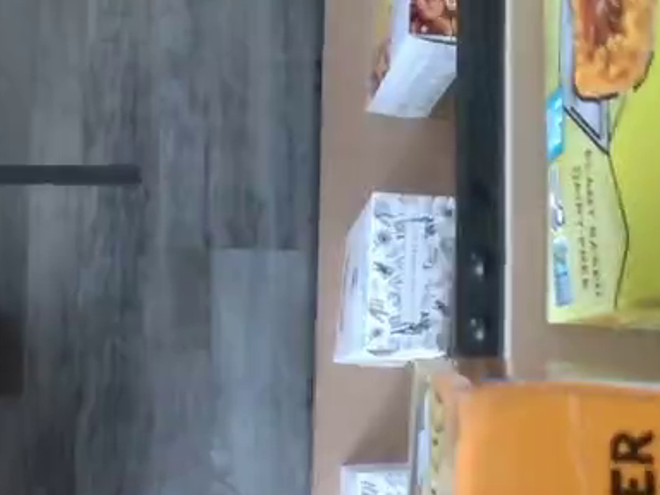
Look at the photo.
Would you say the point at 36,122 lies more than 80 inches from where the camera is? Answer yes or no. No.
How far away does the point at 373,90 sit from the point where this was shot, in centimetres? It's roughly 96.9 centimetres from the lens.
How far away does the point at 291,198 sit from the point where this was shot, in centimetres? 106.1 centimetres from the camera.
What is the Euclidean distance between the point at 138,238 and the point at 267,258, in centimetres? Straight line: 12.8 centimetres.
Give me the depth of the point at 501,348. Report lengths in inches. It's about 12.0 inches away.
